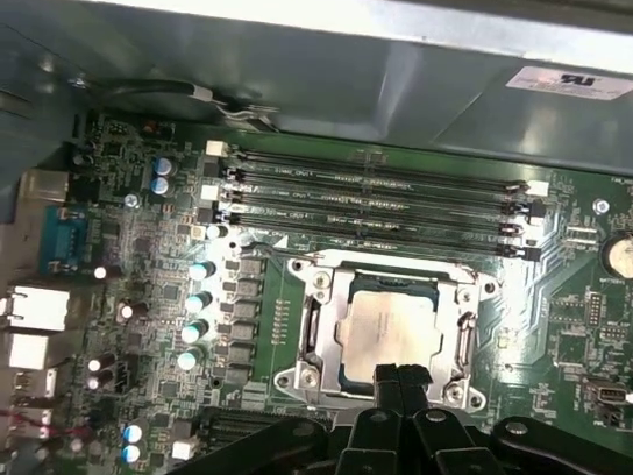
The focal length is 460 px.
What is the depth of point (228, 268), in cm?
22.1
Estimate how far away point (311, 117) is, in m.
0.208
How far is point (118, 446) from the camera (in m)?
0.217
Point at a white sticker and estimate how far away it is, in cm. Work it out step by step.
Location: (575, 84)
Edges: (515, 75), (630, 91)
Apparent size = √((630 - 515)² + (91 - 75)²) = 116 px
Physical size ≈ 3.1 cm
Depth = focal length × physical size / apparent size = 460 × 3.1 / 116 = 12.3 cm
